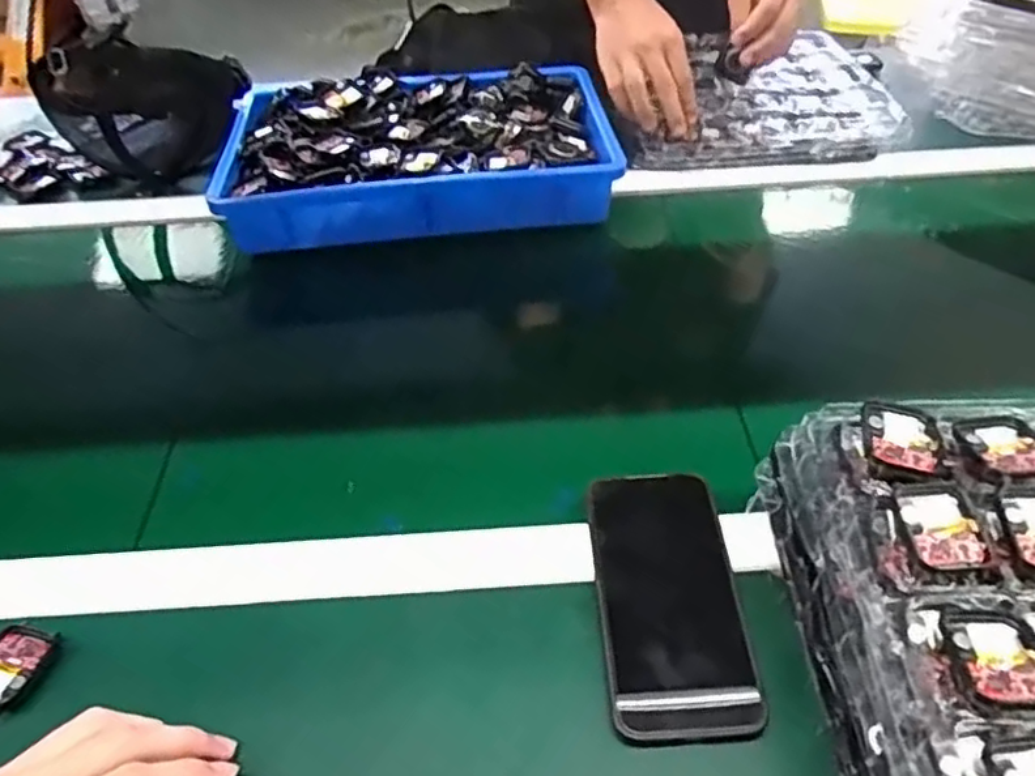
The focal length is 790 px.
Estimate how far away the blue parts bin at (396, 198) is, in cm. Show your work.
Edge pixels: (204, 192), (625, 163)
Real span parallel to the image plane ≈ 42.5 cm
Span in pixels = √((625 - 204)² + (192 - 163)²) = 422 px
Depth = focal length · real span / span in pixels = 790 · 42.5 / 422 = 79.6 cm
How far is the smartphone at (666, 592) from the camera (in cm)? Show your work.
Edge pixels: (659, 474), (692, 741)
Real span parallel to the image plane ≈ 15.4 cm
Span in pixels = √((692 - 659)² + (741 - 474)²) = 269 px
Depth = focal length · real span / span in pixels = 790 · 15.4 / 269 = 45.2 cm
